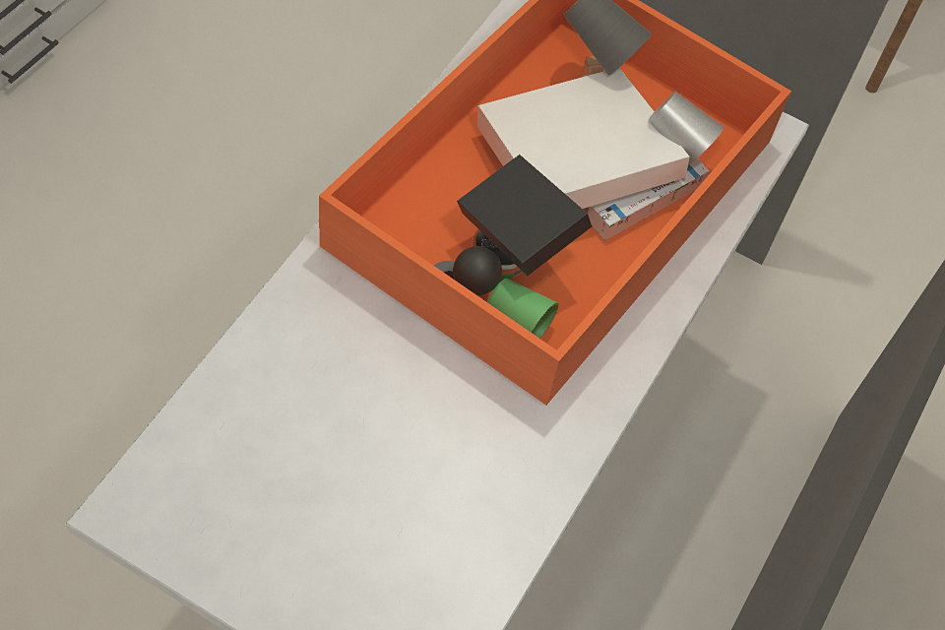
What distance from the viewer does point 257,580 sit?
1.691 m

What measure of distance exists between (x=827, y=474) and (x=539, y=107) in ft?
2.482

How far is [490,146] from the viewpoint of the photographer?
2.036m

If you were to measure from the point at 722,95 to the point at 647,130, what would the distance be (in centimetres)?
17.9

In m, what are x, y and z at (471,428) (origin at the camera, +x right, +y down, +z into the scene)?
(-0.002, 0.151, 1.827)

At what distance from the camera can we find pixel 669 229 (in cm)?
187.8

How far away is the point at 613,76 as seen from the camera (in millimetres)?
2087

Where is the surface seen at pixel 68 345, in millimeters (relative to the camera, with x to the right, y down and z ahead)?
(-774, 57, 2634)

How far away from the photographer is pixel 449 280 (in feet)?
5.917

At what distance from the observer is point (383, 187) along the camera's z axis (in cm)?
200.0

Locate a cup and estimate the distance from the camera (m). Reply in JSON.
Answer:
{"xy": [524, 306], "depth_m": 1.848}

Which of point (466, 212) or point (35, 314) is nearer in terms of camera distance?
point (466, 212)

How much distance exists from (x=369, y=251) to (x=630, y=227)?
0.402 meters

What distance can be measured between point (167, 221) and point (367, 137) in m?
0.468

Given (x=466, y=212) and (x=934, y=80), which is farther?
(x=934, y=80)

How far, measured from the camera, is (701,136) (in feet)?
6.480

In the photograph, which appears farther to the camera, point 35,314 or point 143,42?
point 143,42

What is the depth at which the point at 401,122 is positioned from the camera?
1.936 metres
